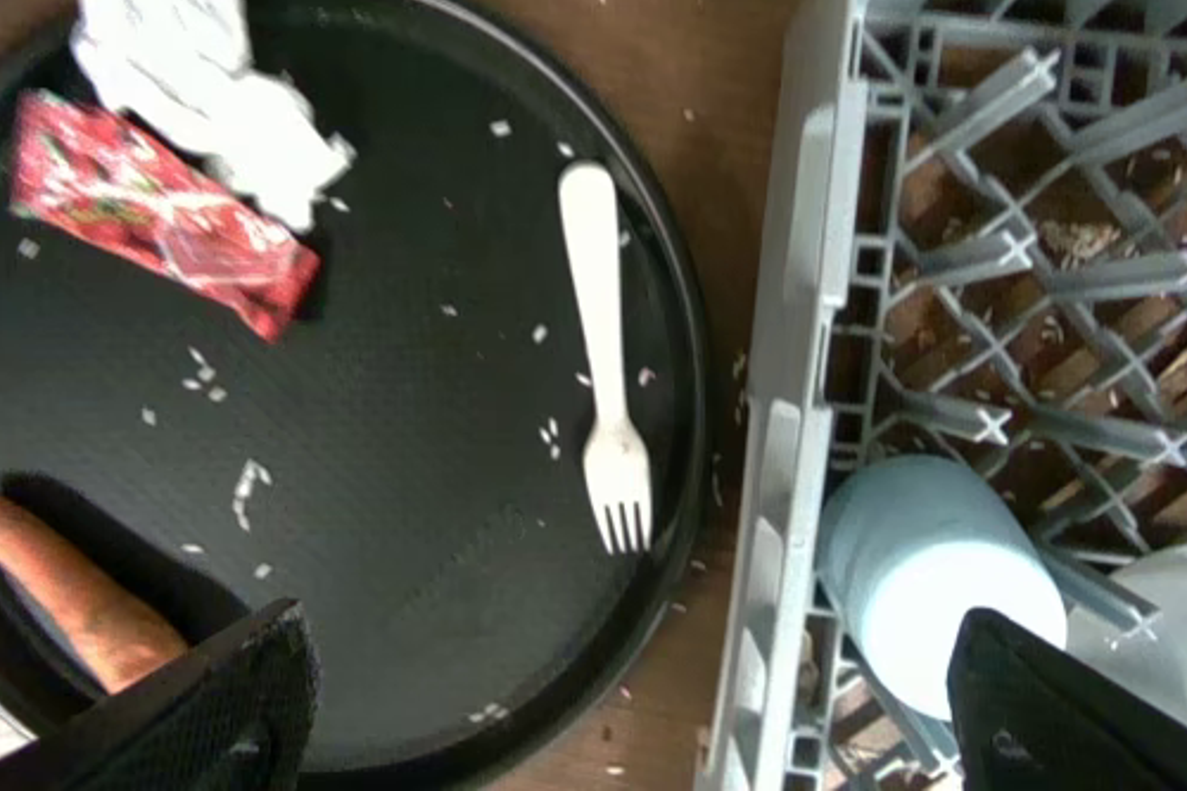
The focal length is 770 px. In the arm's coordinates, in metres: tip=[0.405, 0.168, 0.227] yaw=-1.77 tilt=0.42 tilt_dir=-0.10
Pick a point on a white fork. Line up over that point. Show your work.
White fork: at (616, 462)
Going straight down, the gripper lands at: (649, 439)
Gap right in the image ≈ -0.013 m
Gap up in the image ≈ -0.008 m
Image right, in the arm's axes = (cos(yaw), sin(yaw)) = (cos(-1.77), sin(-1.77)) = (-0.198, -0.980)
Image up, in the arm's axes = (-sin(yaw), cos(yaw)) = (0.980, -0.198)
Move = gap right × image right + gap up × image up = -0.013 × (-0.198, -0.980) + (-0.008) × (0.980, -0.198) = (-0.005, 0.014) m
Target = tip + move = (0.405, 0.168) + (-0.005, 0.014) = (0.400, 0.182) m
Distance to move = √((-0.005)² + 0.014²) = 0.015 m
Already lined up (within 0.02 m)? 0.015 < 0.02, so yes
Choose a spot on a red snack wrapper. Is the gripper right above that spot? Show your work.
Red snack wrapper: at (103, 184)
Going straight down, the gripper lands at: (649, 439)
Gap right in the image ≈ -0.232 m
Gap up in the image ≈ 0.106 m
Image right, in the arm's axes = (cos(yaw), sin(yaw)) = (cos(-1.77), sin(-1.77)) = (-0.198, -0.980)
Image up, in the arm's axes = (-sin(yaw), cos(yaw)) = (0.980, -0.198)
Move = gap right × image right + gap up × image up = -0.232 × (-0.198, -0.980) + 0.106 × (0.980, -0.198) = (0.150, 0.206) m
Target = tip + move = (0.405, 0.168) + (0.150, 0.206) = (0.555, 0.374) m
Distance to move = √(0.150² + 0.206²) = 0.255 m
Lined up (within 0.02 m)? 0.255 ≥ 0.02, so no
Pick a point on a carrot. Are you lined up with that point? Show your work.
Carrot: at (124, 640)
Going straight down, the gripper lands at: (649, 439)
Gap right in the image ≈ -0.215 m
Gap up in the image ≈ -0.083 m
Image right, in the arm's axes = (cos(yaw), sin(yaw)) = (cos(-1.77), sin(-1.77)) = (-0.198, -0.980)
Image up, in the arm's axes = (-sin(yaw), cos(yaw)) = (0.980, -0.198)
Move = gap right × image right + gap up × image up = -0.215 × (-0.198, -0.980) + (-0.083) × (0.980, -0.198) = (-0.039, 0.227) m
Target = tip + move = (0.405, 0.168) + (-0.039, 0.227) = (0.366, 0.395) m
Distance to move = √((-0.039)² + 0.227²) = 0.230 m
Lined up (within 0.02 m)? 0.230 ≥ 0.02, so no
